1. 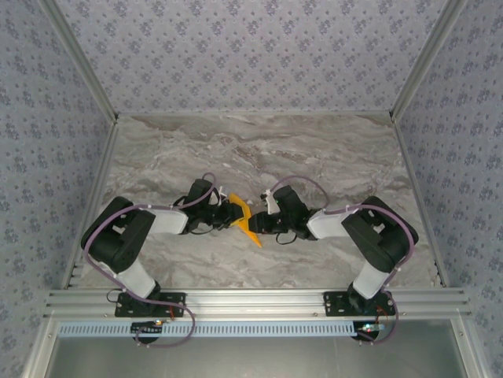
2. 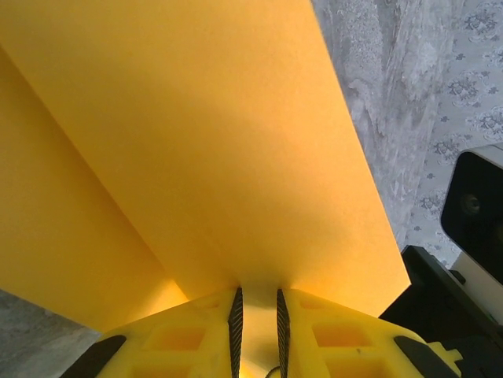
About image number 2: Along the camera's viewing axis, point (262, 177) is 7 cm out.
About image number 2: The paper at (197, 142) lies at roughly 7 cm from the camera.
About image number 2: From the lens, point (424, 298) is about 14 cm away.
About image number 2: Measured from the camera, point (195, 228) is 8 cm away.
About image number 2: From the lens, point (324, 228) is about 8 cm away.
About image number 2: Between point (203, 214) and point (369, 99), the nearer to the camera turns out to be point (203, 214).
